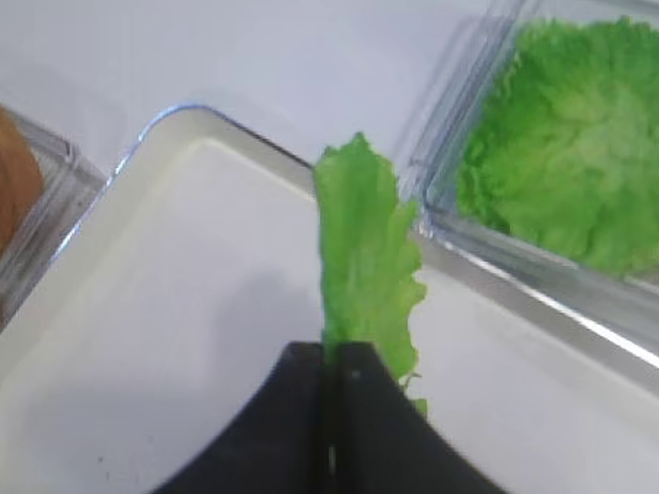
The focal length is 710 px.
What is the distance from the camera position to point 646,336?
29.9 centimetres

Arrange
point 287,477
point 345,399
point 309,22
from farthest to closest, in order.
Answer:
point 309,22 → point 345,399 → point 287,477

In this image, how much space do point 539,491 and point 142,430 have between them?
0.20m

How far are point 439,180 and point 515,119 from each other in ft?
0.14

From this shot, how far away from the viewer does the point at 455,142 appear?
1.036 feet

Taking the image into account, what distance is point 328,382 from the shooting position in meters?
0.11

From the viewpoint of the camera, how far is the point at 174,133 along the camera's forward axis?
1.322 ft

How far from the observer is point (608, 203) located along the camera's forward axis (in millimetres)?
303

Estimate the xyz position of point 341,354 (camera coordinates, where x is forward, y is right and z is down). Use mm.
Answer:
(112, 2, 17)

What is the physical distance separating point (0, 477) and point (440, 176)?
28.0cm

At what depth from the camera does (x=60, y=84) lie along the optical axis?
448mm

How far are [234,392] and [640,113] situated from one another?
0.23 meters

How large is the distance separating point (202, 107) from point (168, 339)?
0.13m

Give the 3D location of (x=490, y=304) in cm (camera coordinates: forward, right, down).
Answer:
(34.1, 7.7, 2.8)

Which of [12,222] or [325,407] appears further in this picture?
[12,222]

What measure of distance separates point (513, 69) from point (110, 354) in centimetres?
25.3

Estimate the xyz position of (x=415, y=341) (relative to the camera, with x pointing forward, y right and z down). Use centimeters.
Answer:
(34.6, 4.2, 4.6)

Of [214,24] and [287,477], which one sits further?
[214,24]

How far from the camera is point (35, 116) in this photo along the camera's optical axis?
446 millimetres

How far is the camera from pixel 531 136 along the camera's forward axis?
0.32 m

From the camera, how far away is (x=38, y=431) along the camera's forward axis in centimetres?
38.5

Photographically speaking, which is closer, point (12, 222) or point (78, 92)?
point (12, 222)

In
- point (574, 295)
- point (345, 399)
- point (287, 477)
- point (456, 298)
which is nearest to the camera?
point (287, 477)
